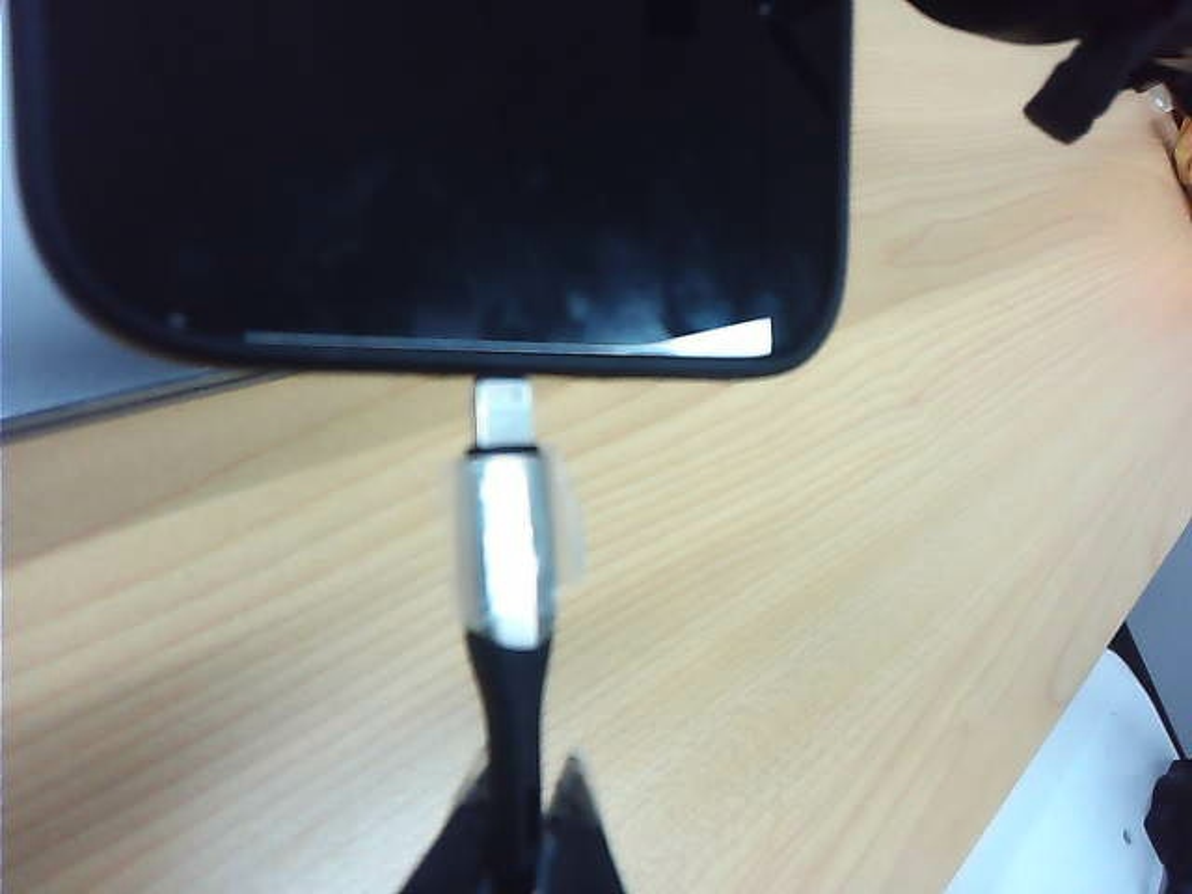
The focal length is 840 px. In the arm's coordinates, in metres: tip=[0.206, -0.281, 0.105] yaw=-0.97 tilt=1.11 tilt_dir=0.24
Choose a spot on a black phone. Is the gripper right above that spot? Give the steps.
Black phone: pixel (395, 185)
Where the gripper would land: (300, 820)
Error right in the picture ≈ -0.038 m (measured parallel to the ground, though from here the point appears right of the landing spot)
Error up in the picture ≈ 0.040 m
Picture right, in the arm's axes = (cos(yaw), sin(yaw)) = (cos(-0.97), sin(-0.97)) = (0.565, -0.825)
Picture up, in the arm's axes = (-sin(yaw), cos(yaw)) = (0.825, 0.565)
Move = error right × picture right + error up × picture up = -0.038 × (0.565, -0.825) + 0.040 × (0.825, 0.565) = (0.012, 0.054) m
New position = tip + move = (0.206, -0.281) + (0.012, 0.054) = (0.218, -0.227) m
Distance to move = √(0.012² + 0.054²) = 0.055 m
Lined up (within 0.02 m)? 0.055 ≥ 0.02, so no
